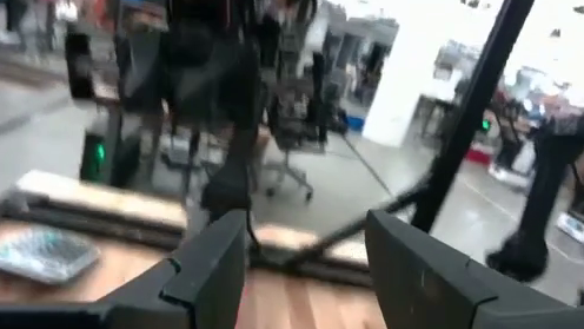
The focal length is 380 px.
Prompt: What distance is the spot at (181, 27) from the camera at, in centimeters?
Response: approx. 27.1 cm

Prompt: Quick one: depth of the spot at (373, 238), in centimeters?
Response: approx. 9.9 cm

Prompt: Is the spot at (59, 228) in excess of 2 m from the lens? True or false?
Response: false

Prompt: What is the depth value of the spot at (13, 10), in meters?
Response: approx. 4.764 m

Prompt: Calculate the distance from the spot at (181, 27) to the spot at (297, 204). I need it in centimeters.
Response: approx. 302.6 cm

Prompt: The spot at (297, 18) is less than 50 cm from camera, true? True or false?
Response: true

